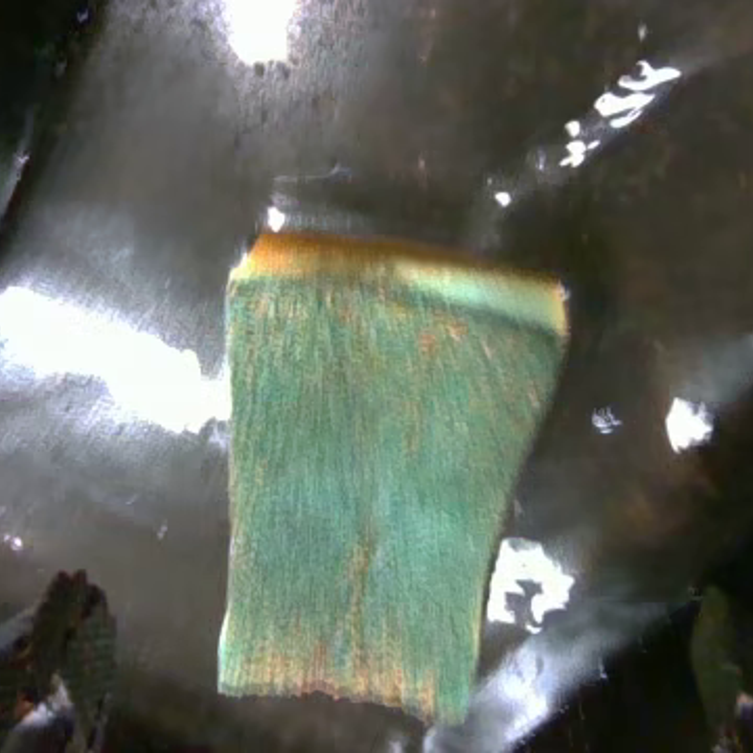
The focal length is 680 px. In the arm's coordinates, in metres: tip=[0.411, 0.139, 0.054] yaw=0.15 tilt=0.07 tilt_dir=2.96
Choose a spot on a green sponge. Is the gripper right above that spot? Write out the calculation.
Green sponge: at (394, 352)
Going straight down, the gripper lands at: (411, 497)
Error right in the image ≈ -0.004 m
Error up in the image ≈ 0.029 m
Image right, in the arm's axes = (cos(yaw), sin(yaw)) = (cos(0.15), sin(0.15)) = (0.989, 0.149)
Image up, in the arm's axes = (-sin(yaw), cos(yaw)) = (-0.149, 0.989)
Move = error right × image right + error up × image up = -0.004 × (0.989, 0.149) + 0.029 × (-0.149, 0.989) = (-0.008, 0.028) m
New position = tip + move = (0.411, 0.139) + (-0.008, 0.028) = (0.403, 0.167) m
Length of the move = √((-0.008)² + 0.028²) = 0.029 m
Lined up (within 0.02 m)? 0.029 ≥ 0.02, so no
